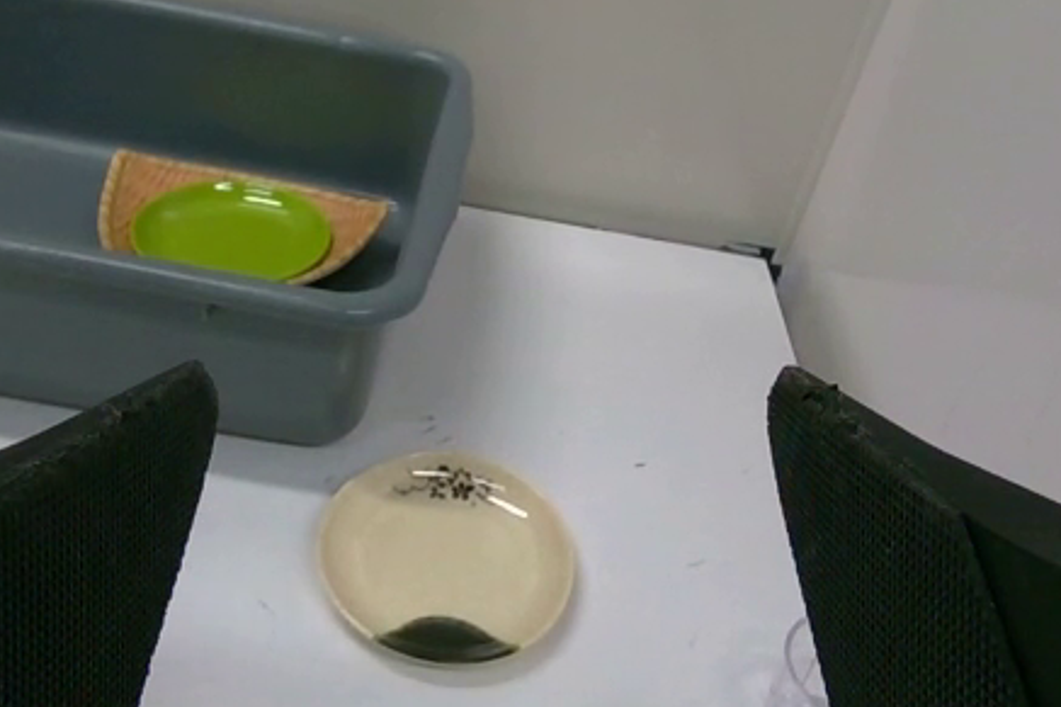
[request] I'm about to grab the plate at (x=447, y=560). How wide is it?
[reply] 0.150 m
